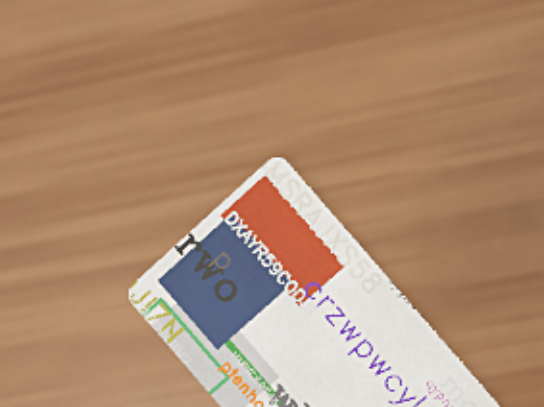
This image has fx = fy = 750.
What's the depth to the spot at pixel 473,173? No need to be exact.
18 centimetres
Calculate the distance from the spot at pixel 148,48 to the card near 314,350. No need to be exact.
9 centimetres
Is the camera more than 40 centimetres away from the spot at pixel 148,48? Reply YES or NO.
NO
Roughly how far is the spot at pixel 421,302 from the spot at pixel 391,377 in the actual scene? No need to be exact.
2 centimetres
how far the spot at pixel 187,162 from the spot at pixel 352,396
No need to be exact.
7 centimetres
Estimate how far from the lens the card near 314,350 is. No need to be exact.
19 centimetres
